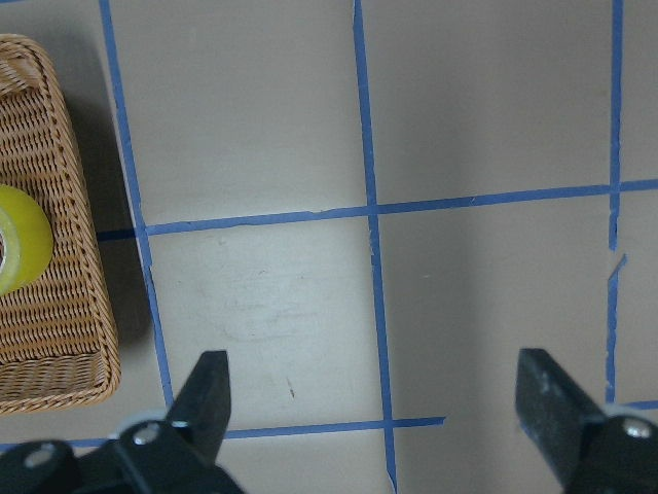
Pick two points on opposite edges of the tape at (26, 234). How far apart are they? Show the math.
Real size ≈ 8.8 cm
Endpoints: (26, 193), (26, 284)
Size in the image = 284 - 193 = 91 px
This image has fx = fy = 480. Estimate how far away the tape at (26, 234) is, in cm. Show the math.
Depth = focal length * real size / size in the image = 480 * 8.8 / 91 = 46.4 cm
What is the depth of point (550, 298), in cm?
49.5
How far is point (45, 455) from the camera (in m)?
0.093
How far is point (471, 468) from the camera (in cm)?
53.4
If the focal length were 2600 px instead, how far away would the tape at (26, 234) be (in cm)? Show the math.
Depth = focal length * real size / size in the image = 2600 * 8.8 / 91 = 251.4 cm
